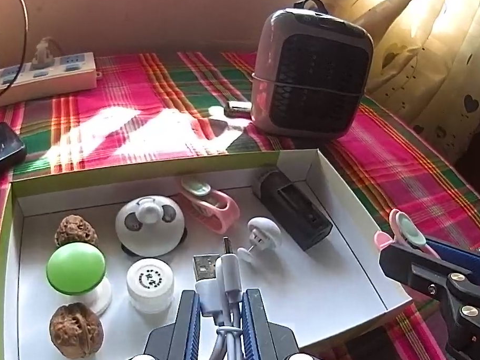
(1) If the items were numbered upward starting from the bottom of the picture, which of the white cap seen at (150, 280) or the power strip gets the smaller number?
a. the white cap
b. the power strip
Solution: a. the white cap
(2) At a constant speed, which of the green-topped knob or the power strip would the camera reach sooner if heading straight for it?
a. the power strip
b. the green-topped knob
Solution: b. the green-topped knob
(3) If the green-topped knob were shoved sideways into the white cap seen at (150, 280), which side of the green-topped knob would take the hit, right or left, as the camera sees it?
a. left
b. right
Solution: b. right
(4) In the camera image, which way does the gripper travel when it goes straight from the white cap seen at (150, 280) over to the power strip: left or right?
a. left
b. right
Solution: a. left
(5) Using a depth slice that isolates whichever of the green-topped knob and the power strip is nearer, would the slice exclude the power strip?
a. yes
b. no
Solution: a. yes
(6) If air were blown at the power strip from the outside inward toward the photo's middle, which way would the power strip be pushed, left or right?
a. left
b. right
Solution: b. right
